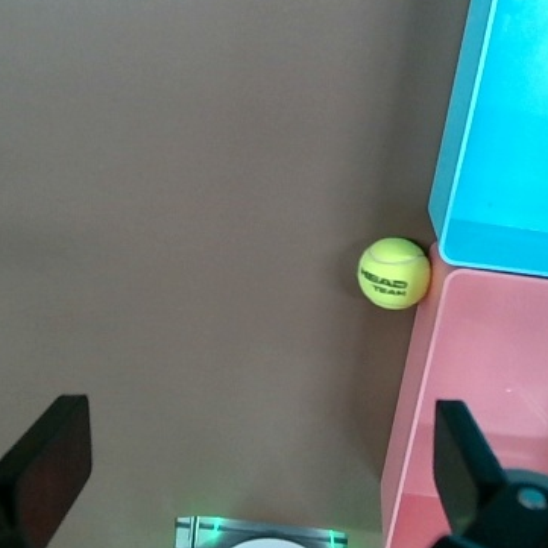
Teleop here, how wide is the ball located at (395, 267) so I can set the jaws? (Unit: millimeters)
I'd say 66 mm.
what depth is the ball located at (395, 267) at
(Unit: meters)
0.534 m, roughly.
